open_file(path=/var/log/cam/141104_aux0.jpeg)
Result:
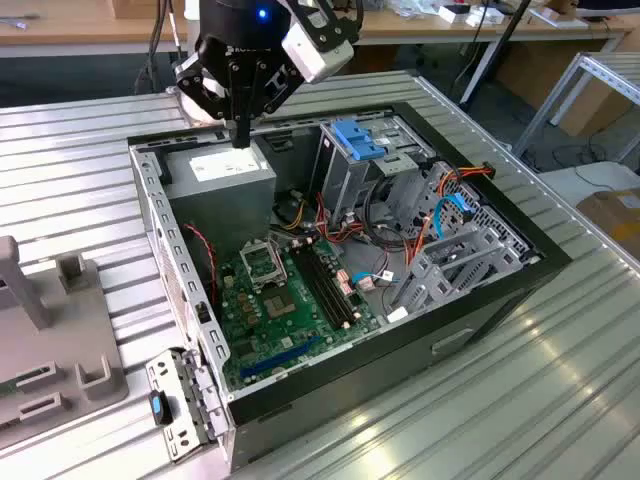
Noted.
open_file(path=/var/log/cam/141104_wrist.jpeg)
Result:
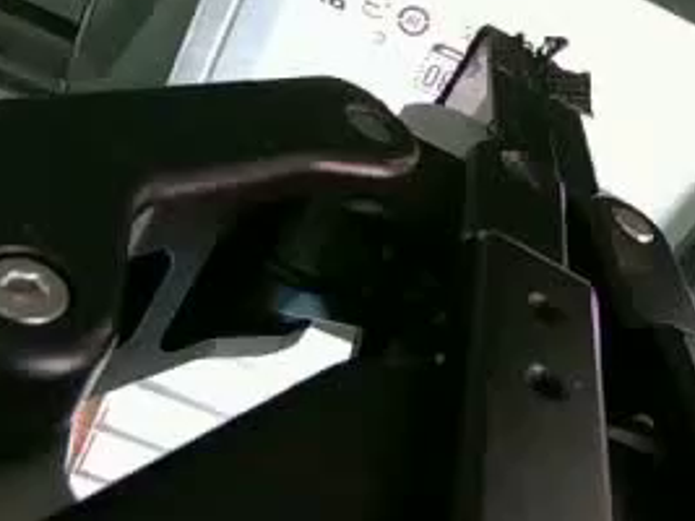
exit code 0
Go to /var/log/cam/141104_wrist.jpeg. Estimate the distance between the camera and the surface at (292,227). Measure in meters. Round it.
0.11
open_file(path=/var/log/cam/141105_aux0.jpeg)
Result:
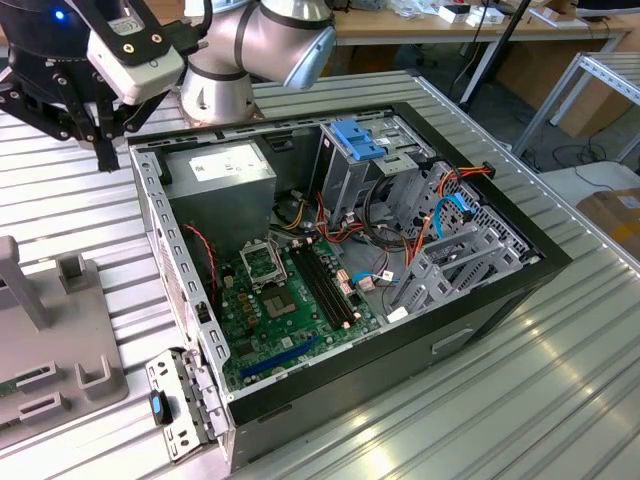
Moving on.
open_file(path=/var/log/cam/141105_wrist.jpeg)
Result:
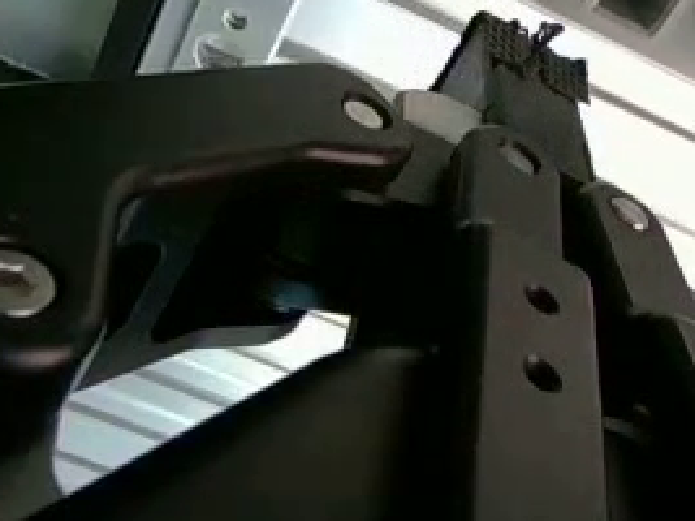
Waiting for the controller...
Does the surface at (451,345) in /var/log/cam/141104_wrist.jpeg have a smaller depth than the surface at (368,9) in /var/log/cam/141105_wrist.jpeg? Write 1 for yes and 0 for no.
1
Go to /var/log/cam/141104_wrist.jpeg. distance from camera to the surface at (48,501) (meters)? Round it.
0.07
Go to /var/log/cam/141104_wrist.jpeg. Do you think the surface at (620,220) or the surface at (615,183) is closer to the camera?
surface at (620,220)
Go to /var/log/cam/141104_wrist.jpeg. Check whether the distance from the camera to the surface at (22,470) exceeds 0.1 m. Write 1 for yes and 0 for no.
0
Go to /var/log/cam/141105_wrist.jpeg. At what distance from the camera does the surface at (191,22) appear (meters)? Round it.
0.20
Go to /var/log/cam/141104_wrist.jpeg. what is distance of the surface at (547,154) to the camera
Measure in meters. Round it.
0.13
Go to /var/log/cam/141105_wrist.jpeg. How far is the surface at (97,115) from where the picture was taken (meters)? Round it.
0.09
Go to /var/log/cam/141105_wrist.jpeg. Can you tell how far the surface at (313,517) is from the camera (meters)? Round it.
0.07
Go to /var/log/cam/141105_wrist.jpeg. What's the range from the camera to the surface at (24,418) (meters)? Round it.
0.07
